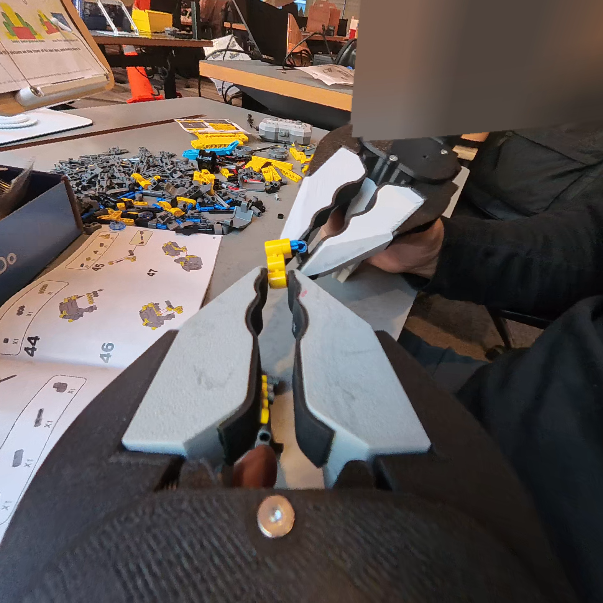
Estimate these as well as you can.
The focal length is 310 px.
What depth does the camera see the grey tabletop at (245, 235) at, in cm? ~34.1 centimetres
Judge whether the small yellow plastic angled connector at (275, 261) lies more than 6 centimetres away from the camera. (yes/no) yes
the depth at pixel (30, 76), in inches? ~15.4 inches
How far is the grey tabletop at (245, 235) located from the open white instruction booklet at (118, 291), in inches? ~6.0 inches
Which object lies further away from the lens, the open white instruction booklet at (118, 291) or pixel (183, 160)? pixel (183, 160)
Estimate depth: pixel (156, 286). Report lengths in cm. ~24.5 centimetres
